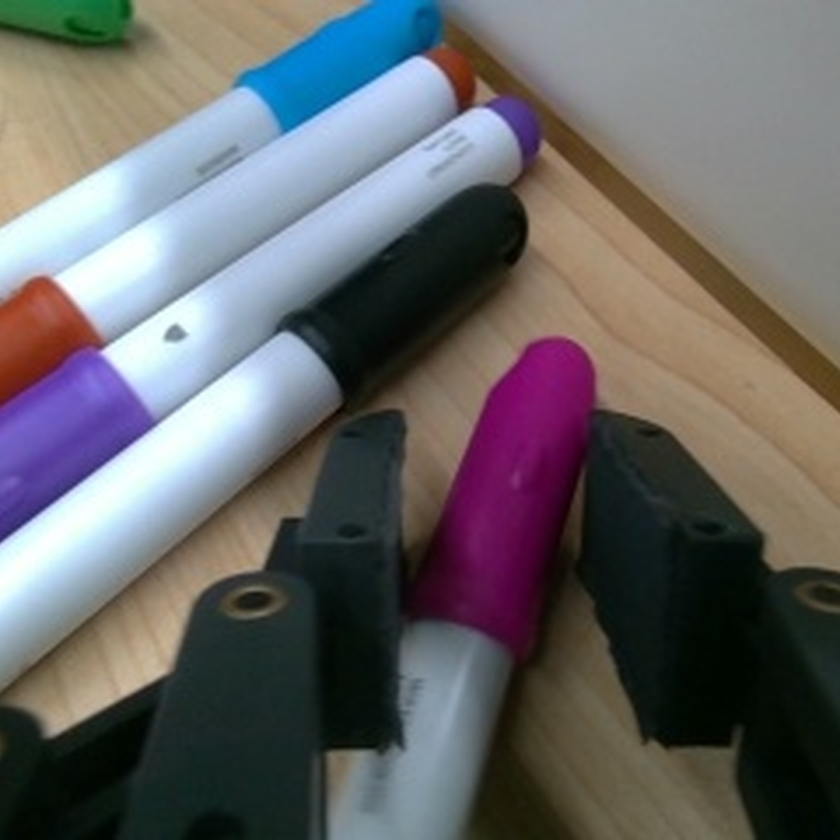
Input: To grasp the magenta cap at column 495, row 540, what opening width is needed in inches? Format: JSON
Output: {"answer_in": 0.5}
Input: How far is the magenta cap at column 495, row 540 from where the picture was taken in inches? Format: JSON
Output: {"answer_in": 3.3}
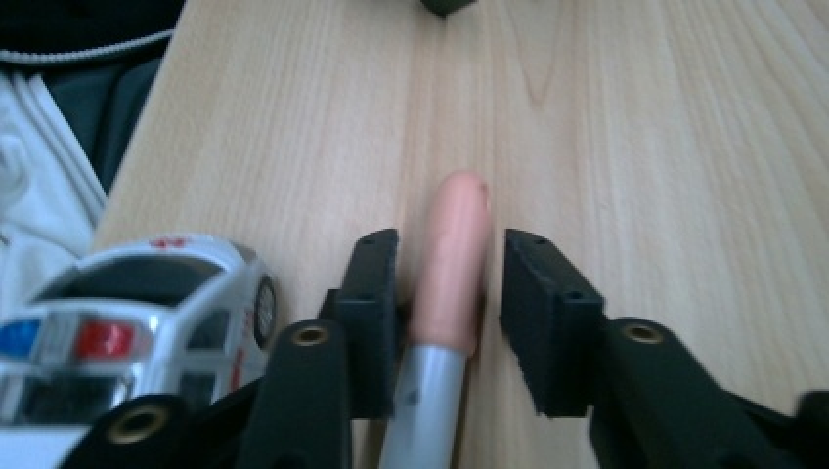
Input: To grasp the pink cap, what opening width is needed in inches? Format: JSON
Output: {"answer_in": 0.5}
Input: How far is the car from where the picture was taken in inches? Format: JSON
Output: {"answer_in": 2.7}
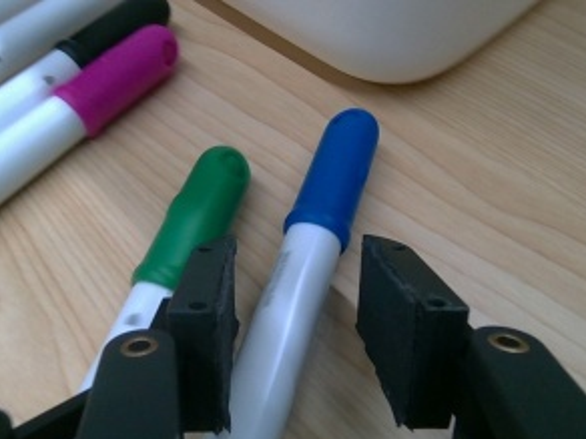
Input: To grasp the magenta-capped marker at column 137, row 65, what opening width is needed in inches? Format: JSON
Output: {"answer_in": 0.7}
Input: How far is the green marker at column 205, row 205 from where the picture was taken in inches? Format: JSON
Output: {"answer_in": 3.9}
